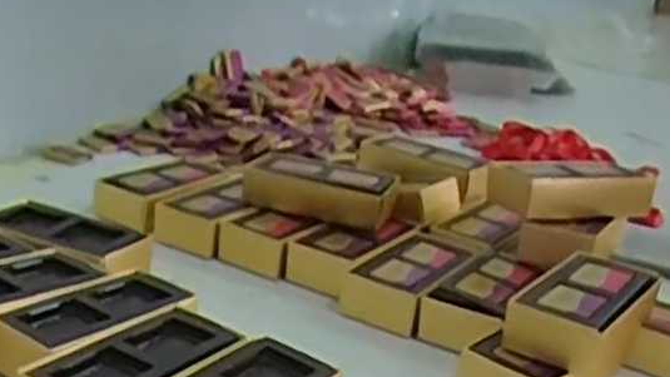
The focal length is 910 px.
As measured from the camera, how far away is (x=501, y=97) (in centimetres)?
148.7

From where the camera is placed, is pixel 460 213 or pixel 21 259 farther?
pixel 460 213

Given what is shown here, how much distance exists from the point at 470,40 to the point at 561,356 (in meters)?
1.071

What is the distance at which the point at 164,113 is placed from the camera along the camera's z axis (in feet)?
3.373

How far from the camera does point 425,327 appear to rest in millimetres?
597

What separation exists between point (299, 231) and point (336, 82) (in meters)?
0.595

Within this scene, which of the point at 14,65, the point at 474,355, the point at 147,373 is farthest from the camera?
the point at 14,65

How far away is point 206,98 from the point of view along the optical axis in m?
1.048

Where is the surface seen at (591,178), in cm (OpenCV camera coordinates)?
(18.5, -0.7, 66.5)

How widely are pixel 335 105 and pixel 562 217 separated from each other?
549 millimetres

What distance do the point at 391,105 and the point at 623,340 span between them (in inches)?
25.42

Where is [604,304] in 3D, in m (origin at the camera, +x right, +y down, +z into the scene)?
(0.159, 0.069, 0.543)

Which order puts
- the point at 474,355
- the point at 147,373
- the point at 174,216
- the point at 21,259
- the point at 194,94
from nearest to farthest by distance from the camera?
the point at 147,373 < the point at 474,355 < the point at 21,259 < the point at 174,216 < the point at 194,94

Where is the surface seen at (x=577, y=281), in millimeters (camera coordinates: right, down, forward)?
(148, 57, 561)

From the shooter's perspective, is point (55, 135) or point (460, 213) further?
point (55, 135)

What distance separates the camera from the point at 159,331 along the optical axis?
523 mm

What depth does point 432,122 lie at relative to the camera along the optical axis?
1.200 meters

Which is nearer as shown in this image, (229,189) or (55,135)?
(229,189)

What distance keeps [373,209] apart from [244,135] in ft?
1.057

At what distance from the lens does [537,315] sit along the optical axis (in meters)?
0.512

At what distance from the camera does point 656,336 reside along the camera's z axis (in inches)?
22.86

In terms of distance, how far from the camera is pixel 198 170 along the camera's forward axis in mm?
821

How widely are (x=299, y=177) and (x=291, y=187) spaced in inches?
0.41
